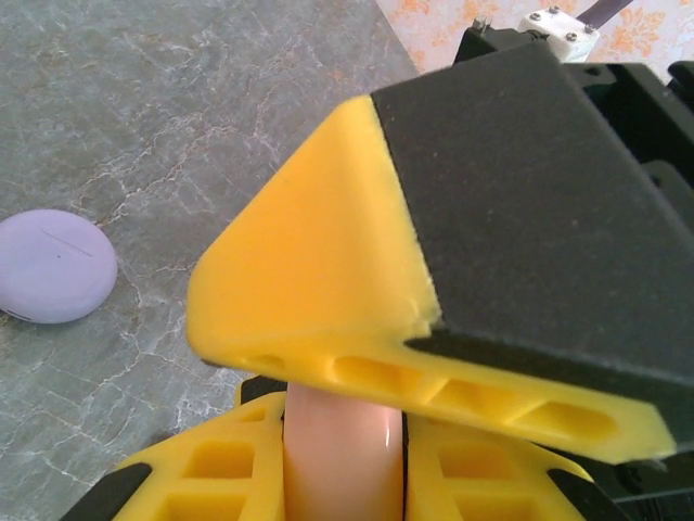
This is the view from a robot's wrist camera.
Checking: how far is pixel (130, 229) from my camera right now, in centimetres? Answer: ~22.2 centimetres.
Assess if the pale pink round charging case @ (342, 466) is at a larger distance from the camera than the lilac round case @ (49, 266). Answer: No.
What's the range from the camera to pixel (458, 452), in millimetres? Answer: ~67 millimetres.
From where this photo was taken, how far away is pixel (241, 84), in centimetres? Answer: ~32.4 centimetres.
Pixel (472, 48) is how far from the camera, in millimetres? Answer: ~124 millimetres.
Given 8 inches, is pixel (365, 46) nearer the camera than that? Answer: No.
